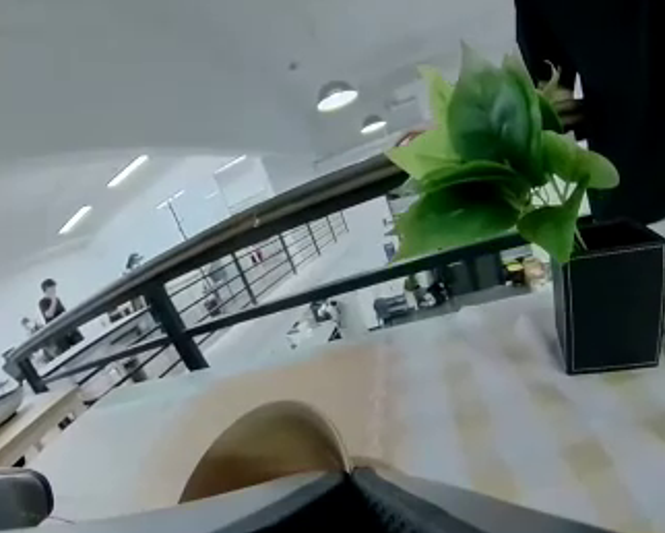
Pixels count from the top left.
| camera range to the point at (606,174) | 136 millimeters |
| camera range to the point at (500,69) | 162 millimeters |
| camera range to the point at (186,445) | 356 millimeters |
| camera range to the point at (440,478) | 194 millimeters |
